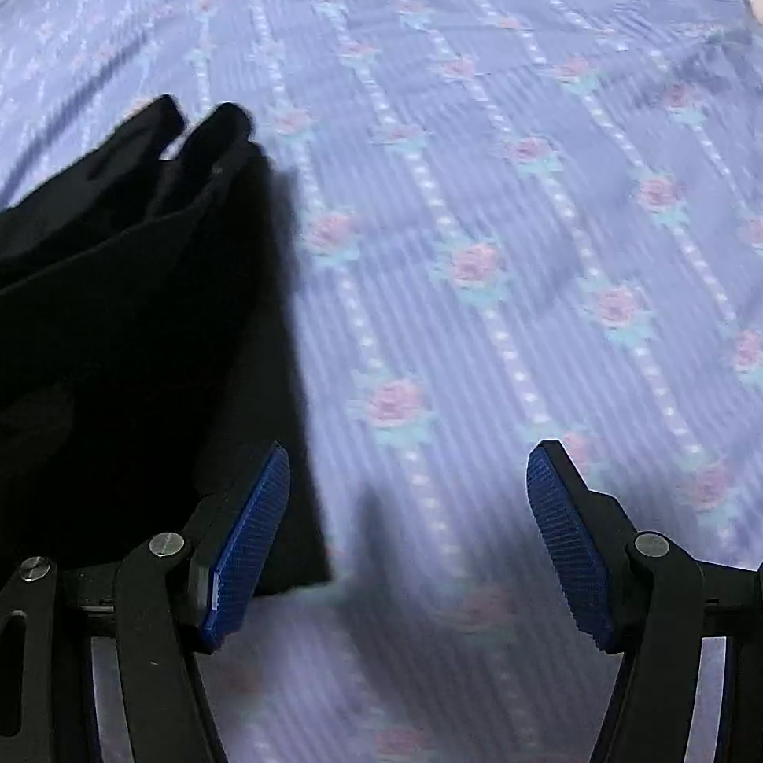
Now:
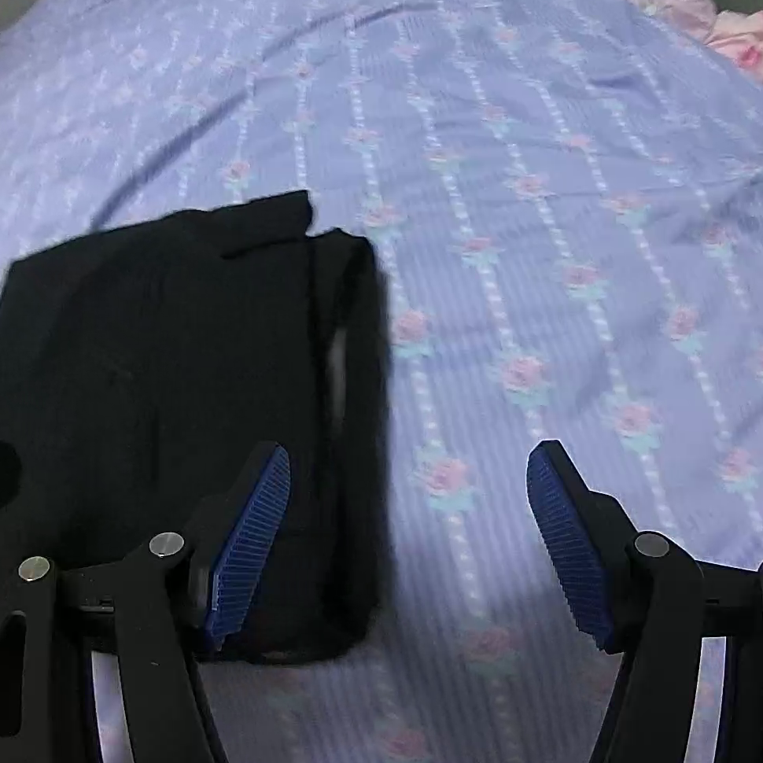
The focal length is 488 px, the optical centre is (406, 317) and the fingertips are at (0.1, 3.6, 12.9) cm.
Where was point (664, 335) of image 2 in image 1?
[638, 206]
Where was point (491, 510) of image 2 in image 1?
[456, 440]
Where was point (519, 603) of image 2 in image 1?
[507, 555]
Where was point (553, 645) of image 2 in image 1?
[554, 602]
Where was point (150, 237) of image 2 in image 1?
[47, 190]
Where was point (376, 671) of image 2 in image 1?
[344, 656]
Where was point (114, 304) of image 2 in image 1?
[15, 268]
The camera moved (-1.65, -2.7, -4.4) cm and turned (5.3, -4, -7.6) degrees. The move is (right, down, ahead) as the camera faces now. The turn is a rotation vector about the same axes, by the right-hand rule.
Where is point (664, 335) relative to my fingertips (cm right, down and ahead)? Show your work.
Match in image 1: (638, 206)
Lens distortion: too large to triangulate
Estimated depth ≈ 24.2 cm
Right of the camera ≈ 14.2 cm
Down from the camera ≈ 1.0 cm
Offset = (right, down, depth) - fingertips = (14.2, 1.0, 24.2) - (0.1, 3.6, 12.9) = (14.1, -2.6, 11.3) cm
Between the fingers? no
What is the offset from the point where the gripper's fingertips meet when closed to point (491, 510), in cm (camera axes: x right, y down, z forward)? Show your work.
Match in image 1: (456, 440)
Lens distortion: too large to triangulate
Estimated depth ≈ 21.3 cm
Right of the camera ≈ 4.0 cm
Down from the camera ≈ 9.0 cm
Offset = (right, down, depth) - fingertips = (4.0, 9.0, 21.3) - (0.1, 3.6, 12.9) = (3.9, 5.4, 8.4) cm
Between the fingers? no
